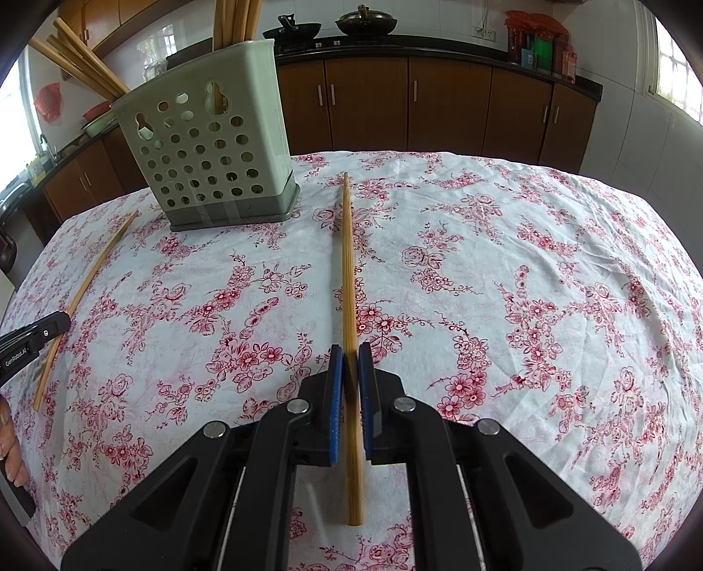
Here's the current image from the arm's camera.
1. Say the depth of the spot at column 475, row 265. (Unit: centimetres)
Depth: 17.1 cm.
2. Measure the spot at column 172, row 337 to the spot at column 489, row 236, straight line. (Unit: centimetres)
They're about 23.8 cm apart.
3. Depth estimate for the spot at column 441, row 290, please. (Unit: centimetres)
That's 15.9 cm.
4. From where this photo was taken, how far away is the spot at column 345, row 432? (Unit: centimetres)
Roughly 10.6 cm.
5. How far does the camera sit from the spot at column 489, row 236? (Unit: centimetres)
About 19.1 cm from the camera.
6. In this picture, how far from the camera is the spot at column 172, row 337? (Unit: centimetres)
Looks like 14.5 cm.
